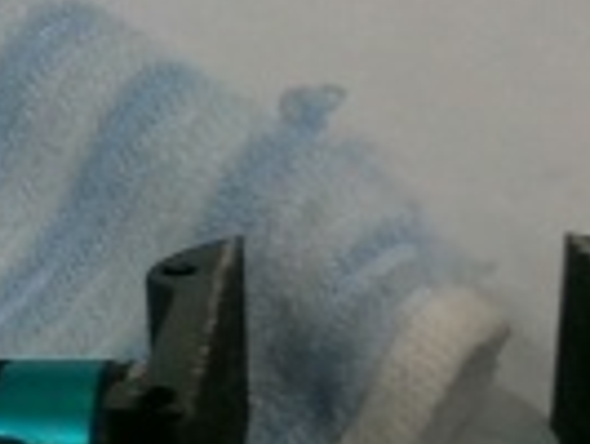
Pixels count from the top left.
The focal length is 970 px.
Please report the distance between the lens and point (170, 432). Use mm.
Depth: 67 mm.

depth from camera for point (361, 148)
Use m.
Point (361, 148) sits about 0.130 m away.

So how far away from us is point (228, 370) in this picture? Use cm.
Depth: 8.4 cm.

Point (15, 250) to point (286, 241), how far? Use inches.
~1.7 in

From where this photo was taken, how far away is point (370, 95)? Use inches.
5.3 in, roughly.

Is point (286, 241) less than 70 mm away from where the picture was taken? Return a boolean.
false

